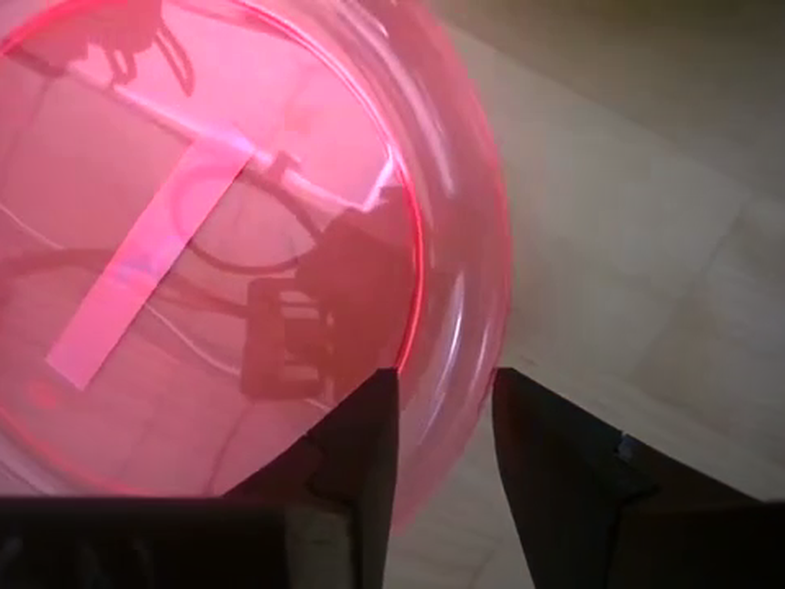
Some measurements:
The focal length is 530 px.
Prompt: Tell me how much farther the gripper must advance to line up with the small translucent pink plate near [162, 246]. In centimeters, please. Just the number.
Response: 2

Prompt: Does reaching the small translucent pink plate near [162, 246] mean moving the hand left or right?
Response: left

